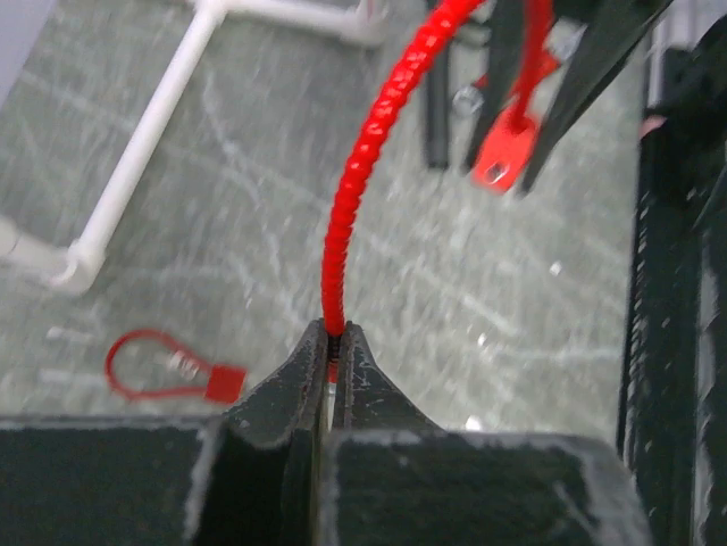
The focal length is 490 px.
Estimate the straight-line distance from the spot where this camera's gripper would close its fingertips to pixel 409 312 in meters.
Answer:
0.333

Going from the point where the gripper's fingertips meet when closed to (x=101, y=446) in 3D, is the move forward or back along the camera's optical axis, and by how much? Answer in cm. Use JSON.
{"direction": "back", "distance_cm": 11.6}

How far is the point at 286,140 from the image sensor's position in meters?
0.536

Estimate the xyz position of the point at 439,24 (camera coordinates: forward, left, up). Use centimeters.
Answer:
(9.5, -1.5, 4.8)

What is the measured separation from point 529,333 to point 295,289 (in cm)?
23.1

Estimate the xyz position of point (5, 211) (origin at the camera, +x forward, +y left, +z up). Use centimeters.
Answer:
(51.0, 37.9, 6.5)

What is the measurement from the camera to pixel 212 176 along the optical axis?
52.2cm

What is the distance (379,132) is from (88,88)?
59.0 centimetres

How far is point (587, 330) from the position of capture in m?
0.472

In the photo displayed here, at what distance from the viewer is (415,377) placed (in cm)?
45.9

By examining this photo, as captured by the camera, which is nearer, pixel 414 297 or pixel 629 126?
pixel 414 297

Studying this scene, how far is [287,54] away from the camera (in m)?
0.571

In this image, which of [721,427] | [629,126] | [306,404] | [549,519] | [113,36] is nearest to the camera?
[549,519]

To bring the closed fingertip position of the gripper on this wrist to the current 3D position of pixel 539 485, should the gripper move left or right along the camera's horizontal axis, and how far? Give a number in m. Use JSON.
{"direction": "right", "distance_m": 0.019}

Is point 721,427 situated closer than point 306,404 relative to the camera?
No

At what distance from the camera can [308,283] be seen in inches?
19.15

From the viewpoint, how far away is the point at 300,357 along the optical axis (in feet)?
0.373

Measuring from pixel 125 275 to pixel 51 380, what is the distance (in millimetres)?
118

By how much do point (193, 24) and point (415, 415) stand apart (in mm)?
600

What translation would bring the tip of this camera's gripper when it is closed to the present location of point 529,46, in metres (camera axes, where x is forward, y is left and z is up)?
(0.023, -0.066, 0.098)

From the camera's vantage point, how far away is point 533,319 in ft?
1.560

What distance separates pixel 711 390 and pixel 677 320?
0.069m

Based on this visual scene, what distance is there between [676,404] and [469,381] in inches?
7.52

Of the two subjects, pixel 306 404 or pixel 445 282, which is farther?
pixel 445 282

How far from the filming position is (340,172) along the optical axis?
525mm

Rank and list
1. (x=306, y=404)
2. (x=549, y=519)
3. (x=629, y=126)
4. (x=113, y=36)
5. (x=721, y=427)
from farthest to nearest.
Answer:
(x=113, y=36), (x=629, y=126), (x=721, y=427), (x=306, y=404), (x=549, y=519)

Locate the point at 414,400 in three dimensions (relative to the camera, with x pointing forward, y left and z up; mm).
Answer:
(452, -46, -118)
